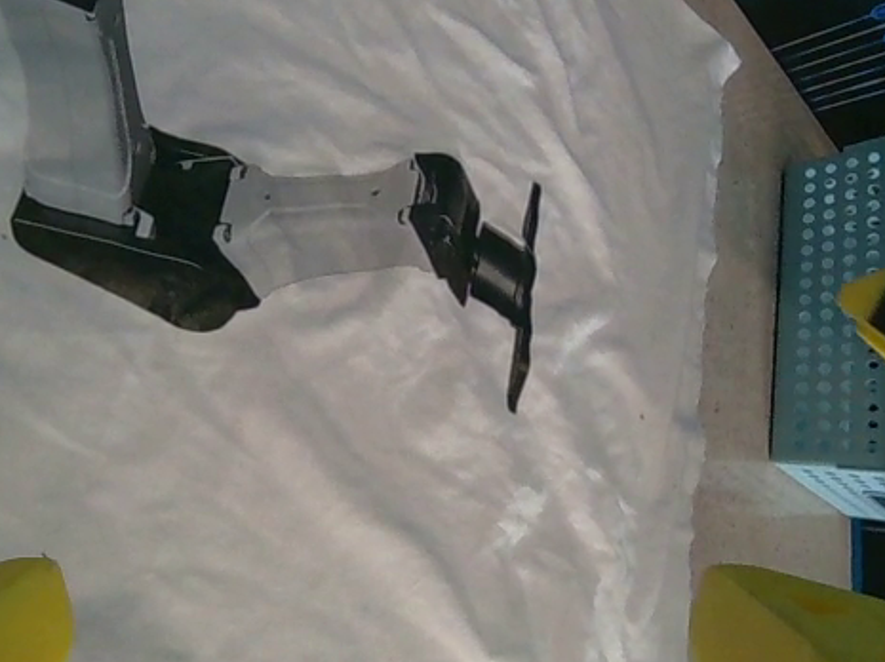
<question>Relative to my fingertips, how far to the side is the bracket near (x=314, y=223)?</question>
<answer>left 2.5 cm</answer>
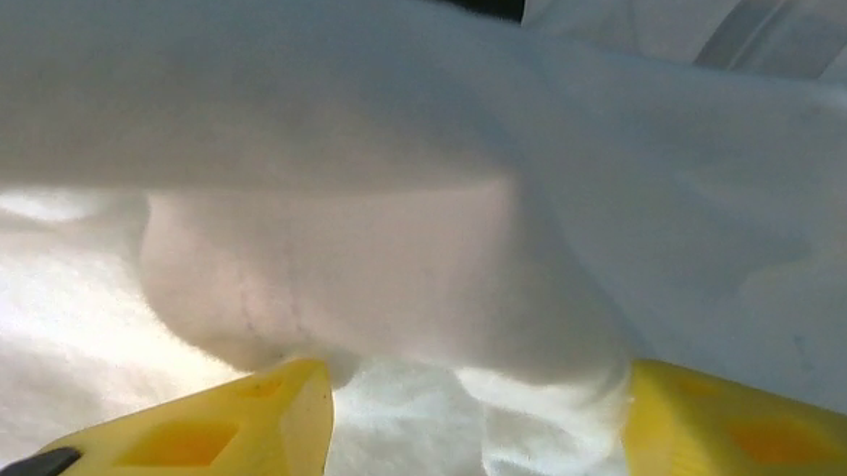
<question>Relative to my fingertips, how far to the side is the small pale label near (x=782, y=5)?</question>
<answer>right 10.6 cm</answer>
